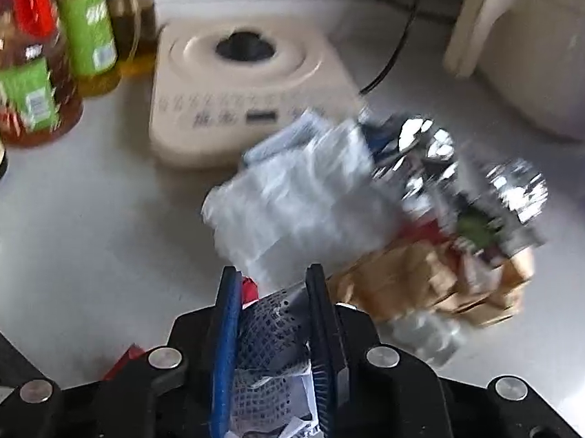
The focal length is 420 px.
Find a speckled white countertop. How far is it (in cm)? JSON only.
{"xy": [78, 241], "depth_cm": 25.9}
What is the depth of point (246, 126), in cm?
31.1
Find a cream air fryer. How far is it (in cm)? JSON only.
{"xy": [581, 21], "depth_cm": 29.0}
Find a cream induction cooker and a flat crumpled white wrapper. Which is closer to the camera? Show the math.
Cream induction cooker: pixel (250, 82), depth ≈ 35.4 cm
Flat crumpled white wrapper: pixel (298, 200), depth ≈ 23.9 cm
Depths: 23.9 < 35.4
Closer to the camera: flat crumpled white wrapper
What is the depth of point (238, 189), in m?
0.238
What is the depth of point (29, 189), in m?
0.290
